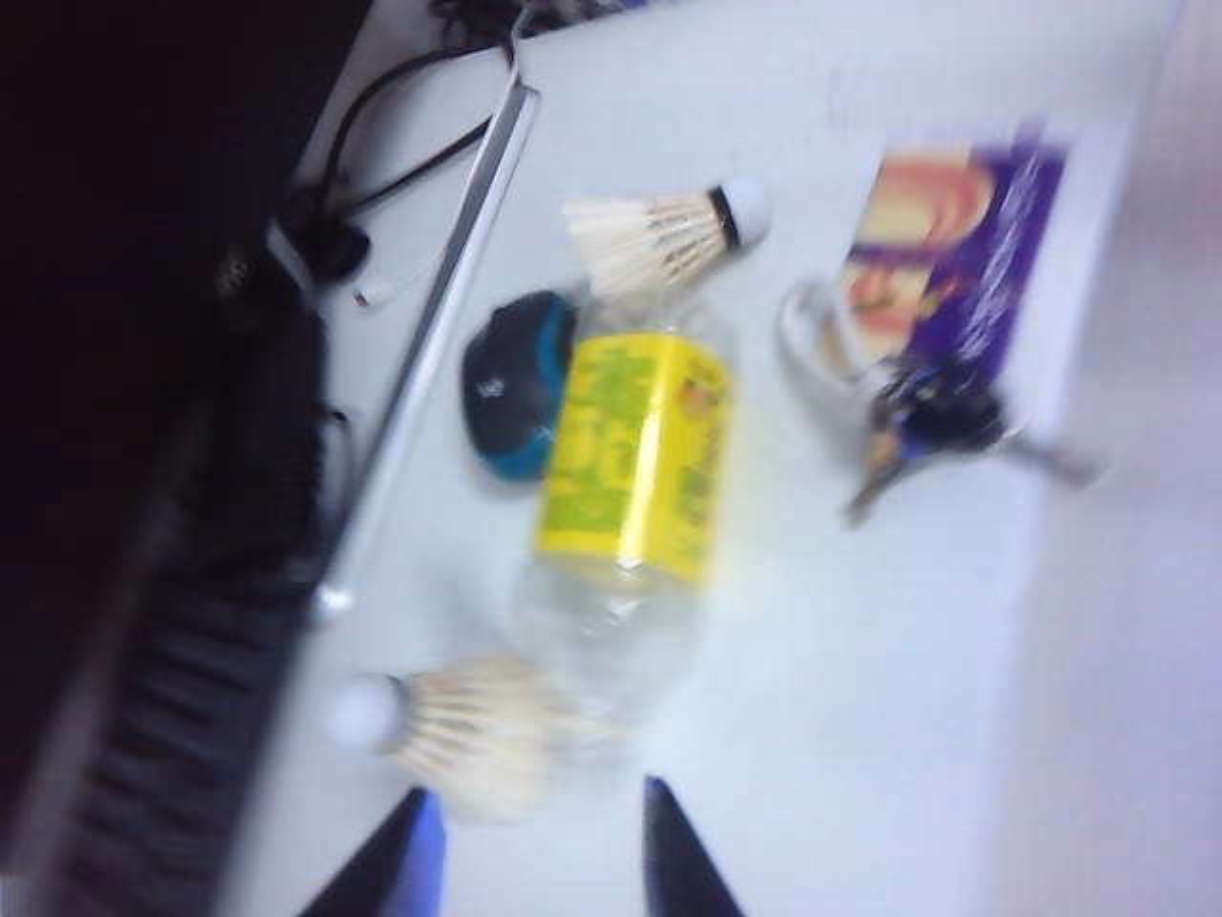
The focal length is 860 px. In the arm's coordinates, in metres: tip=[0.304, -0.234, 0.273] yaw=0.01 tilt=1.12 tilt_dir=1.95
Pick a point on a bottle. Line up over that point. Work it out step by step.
Bottle: pixel (608, 591)
Where the gripper would land: (1073, 899)
Error right in the image ≈ -0.102 m
Error up in the image ≈ 0.088 m
Image right, in the arm's axes = (cos(yaw), sin(yaw)) = (cos(0.01), sin(0.01)) = (1.000, 0.010)
Image up, in the arm's axes = (-sin(yaw), cos(yaw)) = (-0.010, 1.000)
Move = error right × image right + error up × image up = -0.102 × (1.000, 0.010) + 0.088 × (-0.010, 1.000) = (-0.103, 0.087) m
Goal = tip + move = (0.304, -0.234) + (-0.103, 0.087) = (0.201, -0.147) m
Distance to move = √((-0.103)² + 0.087²) = 0.135 m
Lined up already (within 0.02 m)? 0.135 ≥ 0.02, so no
